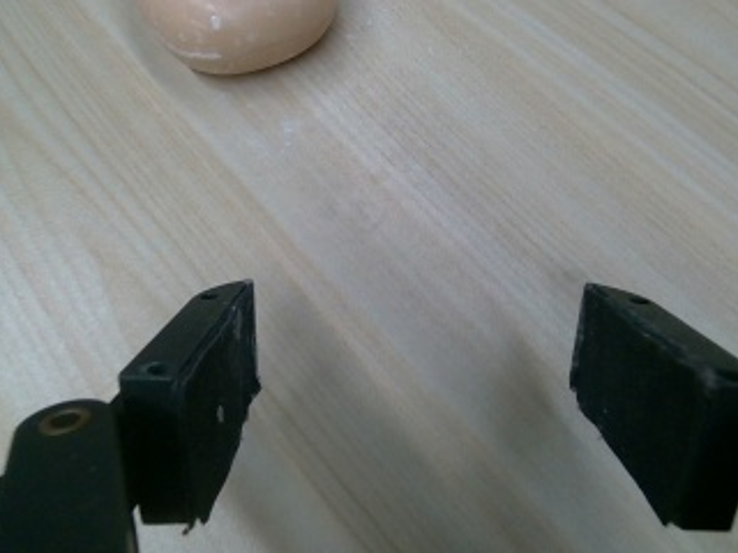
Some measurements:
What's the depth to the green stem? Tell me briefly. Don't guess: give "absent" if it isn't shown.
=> absent
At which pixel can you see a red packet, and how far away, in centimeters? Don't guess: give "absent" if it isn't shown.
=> absent
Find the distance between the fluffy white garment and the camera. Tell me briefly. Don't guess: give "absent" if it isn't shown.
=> absent
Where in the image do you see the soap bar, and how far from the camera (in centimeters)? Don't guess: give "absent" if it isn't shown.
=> (236, 28), 12.3 cm
